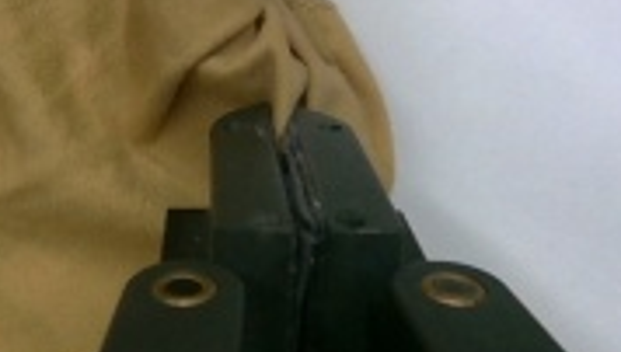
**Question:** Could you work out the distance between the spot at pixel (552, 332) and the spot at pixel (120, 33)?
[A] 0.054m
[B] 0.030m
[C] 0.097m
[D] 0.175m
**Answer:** C

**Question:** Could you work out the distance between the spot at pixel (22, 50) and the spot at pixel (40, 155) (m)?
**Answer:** 0.018m.

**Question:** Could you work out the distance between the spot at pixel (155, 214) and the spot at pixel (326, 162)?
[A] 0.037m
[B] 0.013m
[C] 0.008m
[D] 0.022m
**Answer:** A

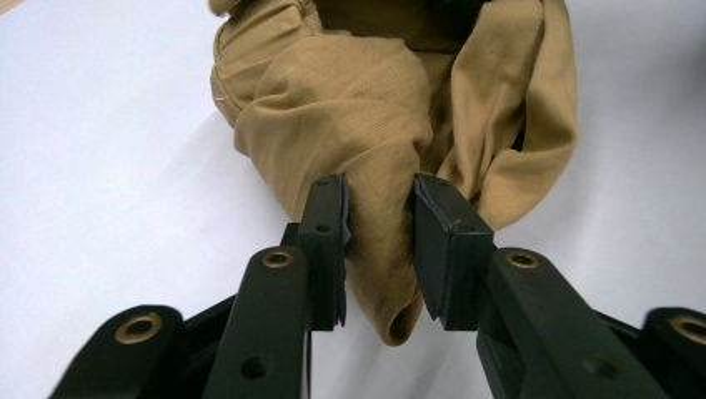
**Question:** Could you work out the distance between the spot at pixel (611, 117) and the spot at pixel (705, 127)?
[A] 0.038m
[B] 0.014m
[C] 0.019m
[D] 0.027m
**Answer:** A

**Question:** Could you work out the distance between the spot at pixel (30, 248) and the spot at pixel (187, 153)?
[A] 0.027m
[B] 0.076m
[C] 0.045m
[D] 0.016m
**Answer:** B

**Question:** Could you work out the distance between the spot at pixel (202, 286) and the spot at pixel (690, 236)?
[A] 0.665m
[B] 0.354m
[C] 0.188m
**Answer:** C

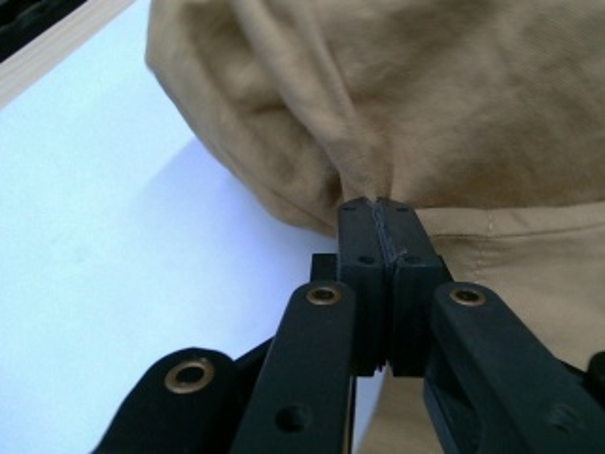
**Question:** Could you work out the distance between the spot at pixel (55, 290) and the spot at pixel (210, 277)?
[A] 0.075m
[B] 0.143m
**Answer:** A

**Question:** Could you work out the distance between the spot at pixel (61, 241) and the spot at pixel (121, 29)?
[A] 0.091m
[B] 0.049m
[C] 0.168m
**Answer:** C

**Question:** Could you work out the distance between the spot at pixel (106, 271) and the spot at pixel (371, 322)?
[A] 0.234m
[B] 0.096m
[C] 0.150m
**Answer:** C

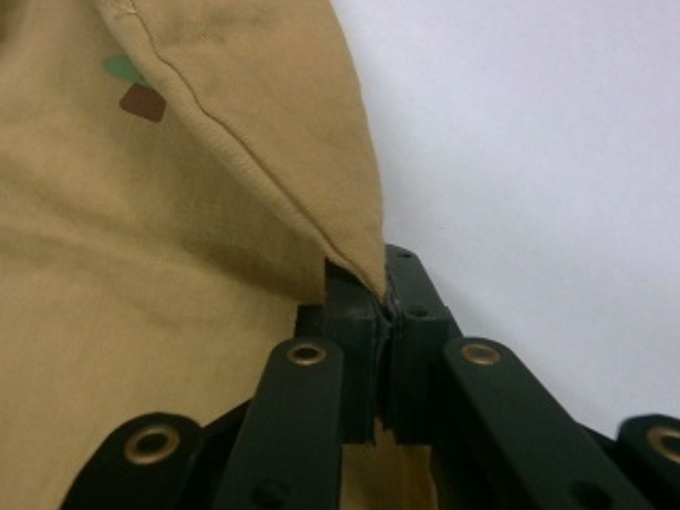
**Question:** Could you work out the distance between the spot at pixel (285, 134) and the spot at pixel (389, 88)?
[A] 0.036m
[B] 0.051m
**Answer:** B

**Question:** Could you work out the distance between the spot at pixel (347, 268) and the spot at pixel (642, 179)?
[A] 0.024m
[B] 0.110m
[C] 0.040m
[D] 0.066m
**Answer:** B

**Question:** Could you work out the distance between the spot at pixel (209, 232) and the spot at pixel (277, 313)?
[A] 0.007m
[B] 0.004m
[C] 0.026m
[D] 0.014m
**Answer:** C

